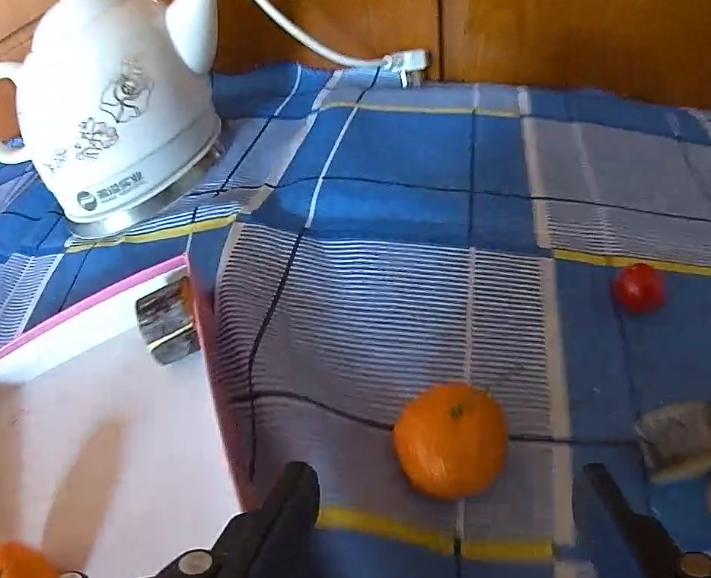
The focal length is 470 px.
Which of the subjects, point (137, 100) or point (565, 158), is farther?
point (565, 158)

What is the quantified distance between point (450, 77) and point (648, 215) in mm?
241

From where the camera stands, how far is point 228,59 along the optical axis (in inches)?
16.67

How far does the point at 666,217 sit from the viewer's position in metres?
0.246

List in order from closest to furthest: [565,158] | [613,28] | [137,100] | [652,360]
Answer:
[652,360]
[137,100]
[565,158]
[613,28]

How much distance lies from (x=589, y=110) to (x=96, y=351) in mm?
395

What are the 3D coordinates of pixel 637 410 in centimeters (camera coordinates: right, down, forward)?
(12.1, 5.1, 17.1)

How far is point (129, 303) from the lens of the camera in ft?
0.753

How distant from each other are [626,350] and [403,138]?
8.20 inches

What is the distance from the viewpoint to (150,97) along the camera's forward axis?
0.267 metres

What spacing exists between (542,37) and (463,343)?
1.041 feet

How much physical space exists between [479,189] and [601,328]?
11.7cm

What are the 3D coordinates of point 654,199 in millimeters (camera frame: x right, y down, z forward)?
(190, -64, 257)

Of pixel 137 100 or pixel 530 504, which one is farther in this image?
pixel 137 100

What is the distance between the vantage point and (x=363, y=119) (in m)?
0.344

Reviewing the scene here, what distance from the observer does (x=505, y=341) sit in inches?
8.01

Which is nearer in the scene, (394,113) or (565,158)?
(565,158)

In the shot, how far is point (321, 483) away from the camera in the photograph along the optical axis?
0.499 feet

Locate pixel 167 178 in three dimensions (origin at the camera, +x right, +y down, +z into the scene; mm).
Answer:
(-135, -80, 310)

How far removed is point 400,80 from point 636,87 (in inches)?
8.88

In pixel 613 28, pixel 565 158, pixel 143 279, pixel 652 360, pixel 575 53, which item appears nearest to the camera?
pixel 652 360

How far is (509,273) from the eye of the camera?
0.229 metres

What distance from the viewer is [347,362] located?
0.666ft
